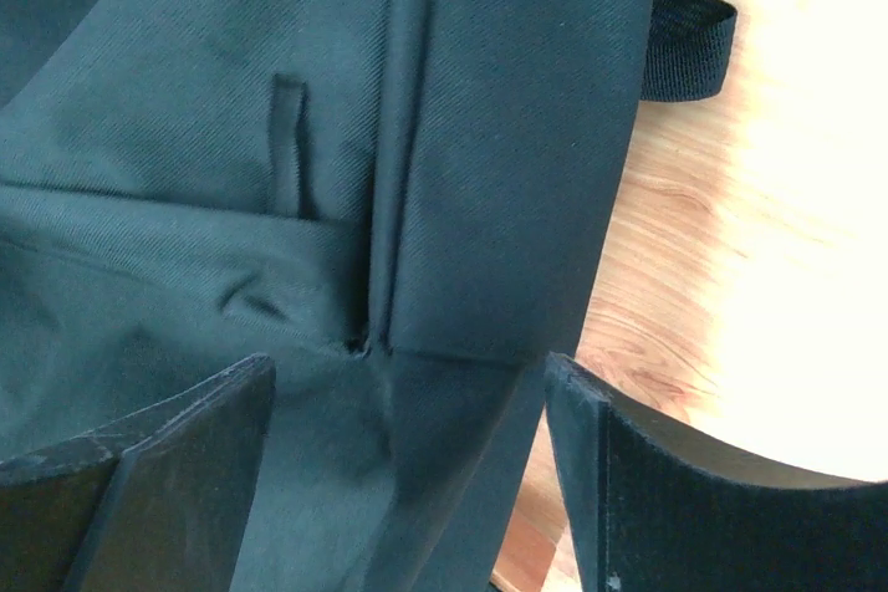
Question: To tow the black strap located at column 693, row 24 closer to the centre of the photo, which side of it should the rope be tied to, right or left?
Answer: Left

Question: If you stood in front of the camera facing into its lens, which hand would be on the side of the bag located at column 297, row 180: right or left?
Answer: Right

